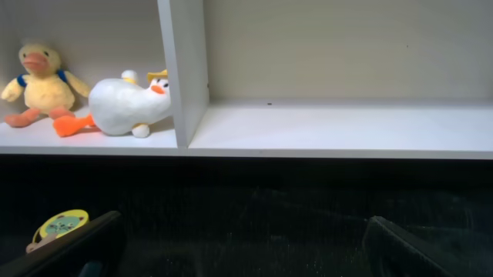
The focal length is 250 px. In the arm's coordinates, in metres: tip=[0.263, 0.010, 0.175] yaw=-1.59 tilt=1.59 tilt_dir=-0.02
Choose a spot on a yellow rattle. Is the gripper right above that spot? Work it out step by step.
Yellow rattle: at (62, 226)
Where the gripper would land: below the image
Error right in the image ≈ -0.227 m
Error up in the image ≈ 0.138 m
Image right, in the arm's axes = (cos(yaw), sin(yaw)) = (cos(-1.59), sin(-1.59)) = (-0.019, -1.000)
Image up, in the arm's axes = (-sin(yaw), cos(yaw)) = (1.000, -0.019)
Move = error right × image right + error up × image up = -0.227 × (-0.019, -1.000) + 0.138 × (1.000, -0.019) = (0.142, 0.224) m
Goal = tip + move = (0.263, 0.010) + (0.142, 0.224) = (0.405, 0.234) m
Distance to move = √(0.142² + 0.224²) = 0.265 m
Lined up (within 0.02 m)? 0.265 ≥ 0.02, so no
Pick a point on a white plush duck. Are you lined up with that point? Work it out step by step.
White plush duck: at (127, 104)
Where the gripper would land: below the image
Error right in the image ≈ -0.161 m
Error up in the image ≈ 0.235 m
Image right, in the arm's axes = (cos(yaw), sin(yaw)) = (cos(-1.59), sin(-1.59)) = (-0.019, -1.000)
Image up, in the arm's axes = (-sin(yaw), cos(yaw)) = (1.000, -0.019)
Move = error right × image right + error up × image up = -0.161 × (-0.019, -1.000) + 0.235 × (1.000, -0.019) = (0.238, 0.157) m
Goal = tip + move = (0.263, 0.010) + (0.238, 0.157) = (0.501, 0.167) m
Distance to move = √(0.238² + 0.157²) = 0.285 m
Lined up (within 0.02 m)? 0.285 ≥ 0.02, so no
